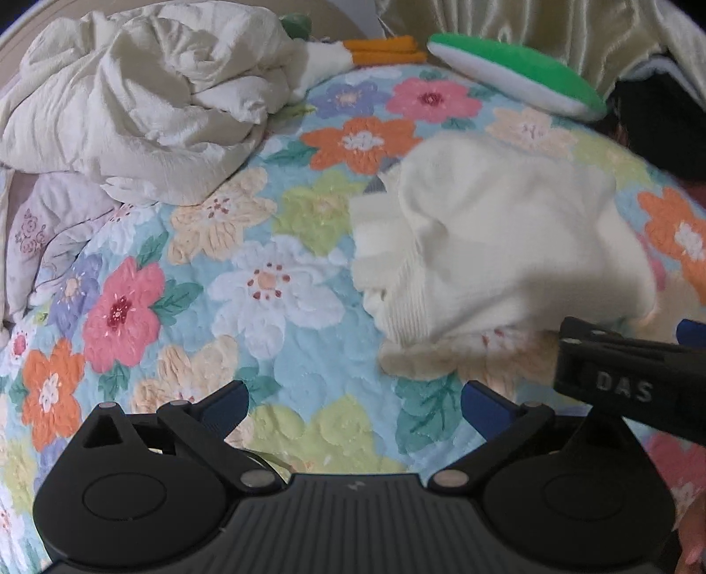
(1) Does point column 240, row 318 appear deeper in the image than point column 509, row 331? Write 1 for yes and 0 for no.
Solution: 1
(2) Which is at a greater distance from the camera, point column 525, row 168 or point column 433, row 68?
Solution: Point column 433, row 68.
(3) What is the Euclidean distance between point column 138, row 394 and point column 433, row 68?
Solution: 73.7 cm.
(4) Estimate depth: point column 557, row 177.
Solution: 22.6 cm.
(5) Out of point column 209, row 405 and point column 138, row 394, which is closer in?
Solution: Point column 209, row 405.
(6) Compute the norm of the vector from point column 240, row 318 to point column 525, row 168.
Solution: 29.4 cm.
